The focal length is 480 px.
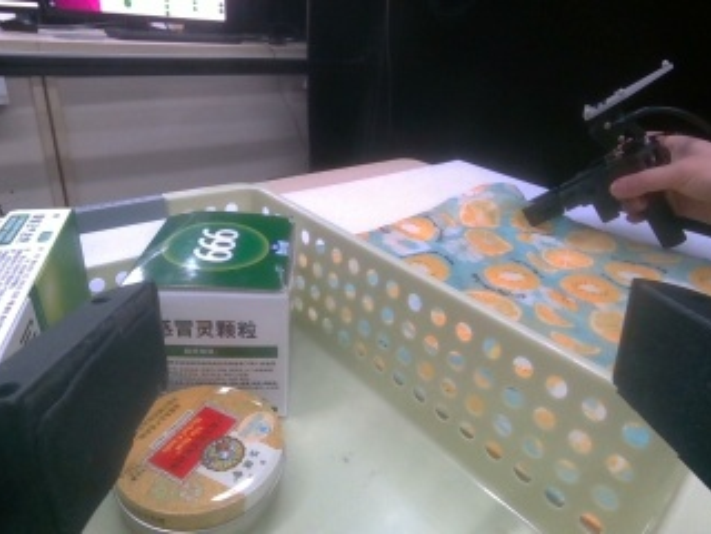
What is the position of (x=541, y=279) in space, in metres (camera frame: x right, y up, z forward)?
(0.162, -0.011, 0.425)

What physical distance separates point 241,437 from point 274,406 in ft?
0.131

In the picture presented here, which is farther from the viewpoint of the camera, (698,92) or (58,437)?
(698,92)

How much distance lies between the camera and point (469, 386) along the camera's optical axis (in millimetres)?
221

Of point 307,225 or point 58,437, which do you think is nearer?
point 58,437

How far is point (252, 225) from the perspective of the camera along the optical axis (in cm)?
27.4

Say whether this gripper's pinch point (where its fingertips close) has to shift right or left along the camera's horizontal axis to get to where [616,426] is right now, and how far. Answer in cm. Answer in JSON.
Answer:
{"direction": "right", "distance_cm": 8.7}

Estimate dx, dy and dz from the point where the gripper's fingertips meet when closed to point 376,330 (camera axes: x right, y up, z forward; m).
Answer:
(0.005, -0.027, 0.148)

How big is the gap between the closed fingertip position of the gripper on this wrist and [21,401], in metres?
0.075

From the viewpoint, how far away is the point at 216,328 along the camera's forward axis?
8.69 inches

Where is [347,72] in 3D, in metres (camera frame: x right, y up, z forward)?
(-0.027, 0.642, 1.588)

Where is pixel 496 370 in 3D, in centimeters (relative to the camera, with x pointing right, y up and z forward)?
(6.0, -4.4, 20.9)

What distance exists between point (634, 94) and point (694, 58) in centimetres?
36.8

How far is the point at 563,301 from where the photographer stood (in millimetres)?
393

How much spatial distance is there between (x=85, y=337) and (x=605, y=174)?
1.681 feet

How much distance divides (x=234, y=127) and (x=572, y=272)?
1533 mm

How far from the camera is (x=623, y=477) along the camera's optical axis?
0.578ft

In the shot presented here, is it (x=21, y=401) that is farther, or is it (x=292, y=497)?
(x=292, y=497)

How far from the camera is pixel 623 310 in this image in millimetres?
389

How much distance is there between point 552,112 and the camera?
0.937 meters

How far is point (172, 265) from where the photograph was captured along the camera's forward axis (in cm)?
22.9

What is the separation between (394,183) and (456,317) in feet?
1.346

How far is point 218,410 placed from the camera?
220 mm

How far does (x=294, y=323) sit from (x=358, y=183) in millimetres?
312

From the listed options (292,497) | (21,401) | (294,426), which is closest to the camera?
(21,401)

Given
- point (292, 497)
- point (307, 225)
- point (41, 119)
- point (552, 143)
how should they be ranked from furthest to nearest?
point (41, 119) > point (552, 143) > point (307, 225) > point (292, 497)

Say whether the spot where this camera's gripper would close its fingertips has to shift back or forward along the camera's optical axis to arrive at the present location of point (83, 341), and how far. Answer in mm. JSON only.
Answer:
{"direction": "back", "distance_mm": 46}
